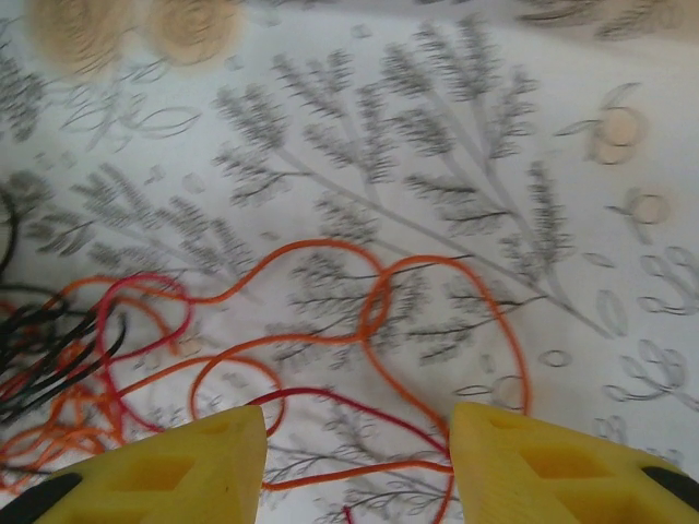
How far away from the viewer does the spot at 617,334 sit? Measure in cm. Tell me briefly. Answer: 10.2 cm, roughly.
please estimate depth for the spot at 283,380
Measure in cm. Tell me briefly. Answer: Roughly 12.4 cm.
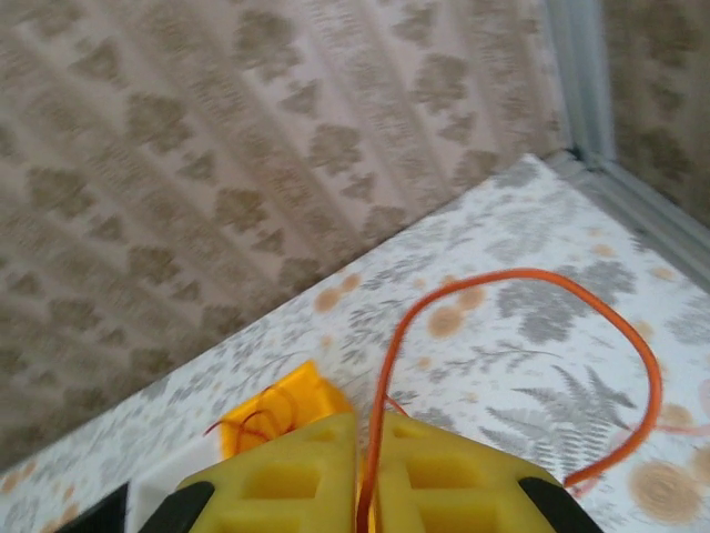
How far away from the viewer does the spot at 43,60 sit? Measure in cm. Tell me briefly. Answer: 39.7 cm, roughly.
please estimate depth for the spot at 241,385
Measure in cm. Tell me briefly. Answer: Roughly 57.9 cm.
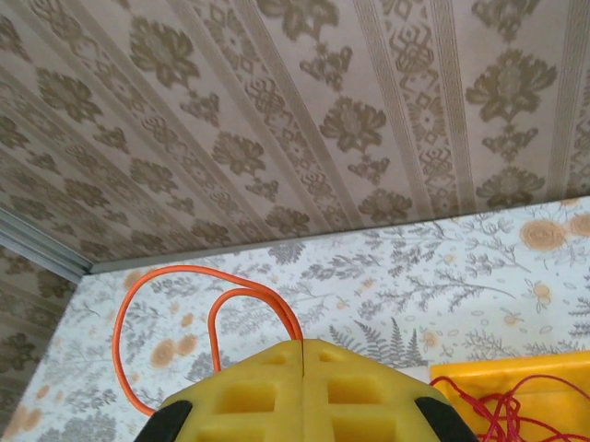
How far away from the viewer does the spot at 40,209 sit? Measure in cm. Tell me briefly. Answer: 60.4 cm, roughly.
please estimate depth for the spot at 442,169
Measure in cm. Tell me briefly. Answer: Roughly 39.7 cm.
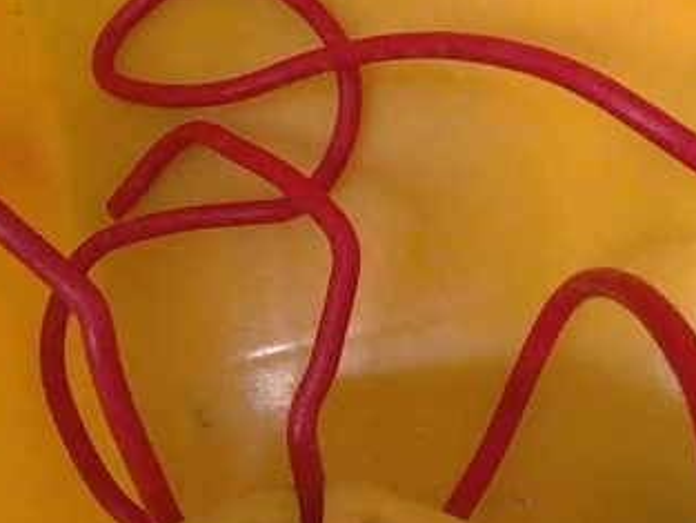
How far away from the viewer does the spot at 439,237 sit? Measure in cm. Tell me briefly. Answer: 11.1 cm, roughly.
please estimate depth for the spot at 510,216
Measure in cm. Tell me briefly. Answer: Roughly 10.9 cm.
